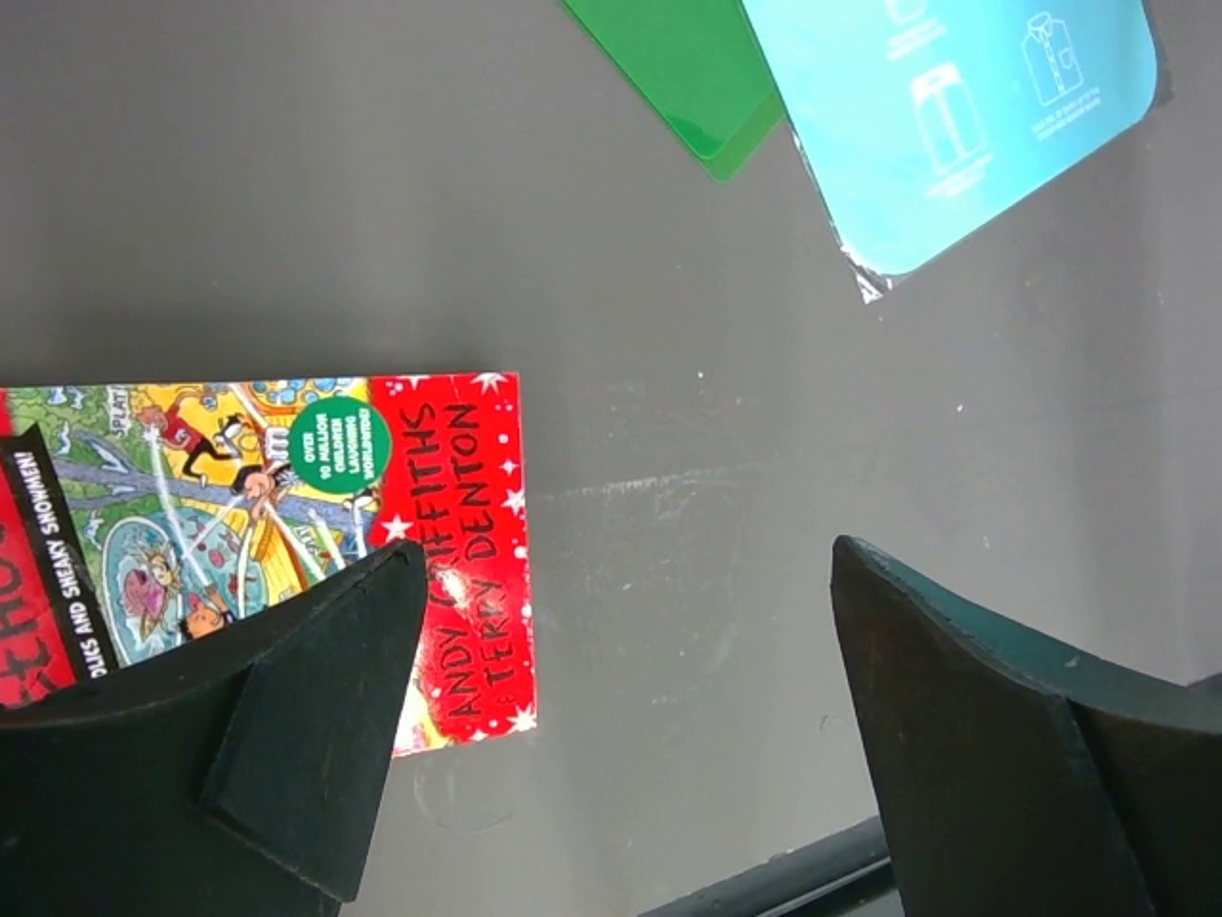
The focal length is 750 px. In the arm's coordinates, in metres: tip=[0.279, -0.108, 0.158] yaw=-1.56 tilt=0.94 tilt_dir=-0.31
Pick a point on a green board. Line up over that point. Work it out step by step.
Green board: pixel (690, 52)
Spot straight below the gripper: (491, 516)
Offset right in the picture ≈ 0.084 m
Offset up in the picture ≈ 0.187 m
Picture right, in the arm's axes = (cos(yaw), sin(yaw)) = (cos(-1.56), sin(-1.56)) = (0.011, -1.000)
Picture up, in the arm's axes = (-sin(yaw), cos(yaw)) = (1.000, 0.011)
Move = offset right × picture right + offset up × picture up = 0.084 × (0.011, -1.000) + 0.187 × (1.000, 0.011) = (0.188, -0.082) m
Target = tip + move = (0.279, -0.108) + (0.188, -0.082) = (0.467, -0.190) m
Distance to move = √(0.188² + (-0.082)²) = 0.205 m
Already lined up (within 0.02 m)? 0.205 ≥ 0.02, so no
